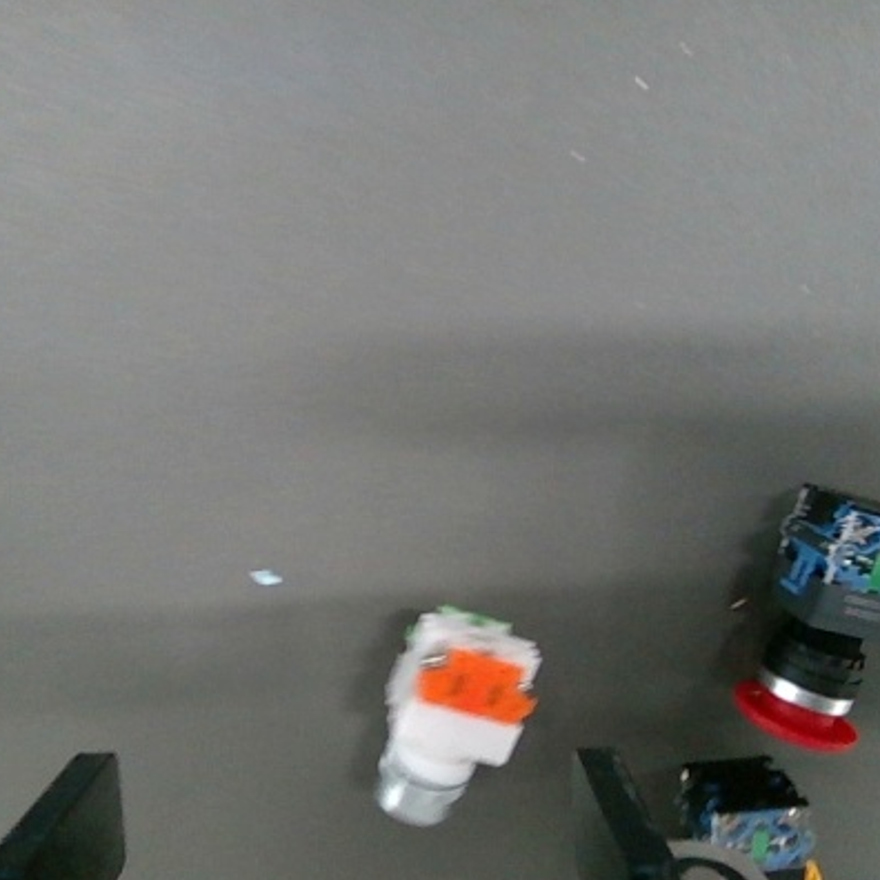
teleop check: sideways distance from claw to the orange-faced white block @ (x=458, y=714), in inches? right: 1.0
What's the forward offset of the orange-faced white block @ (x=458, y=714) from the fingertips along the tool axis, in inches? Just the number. 3.6
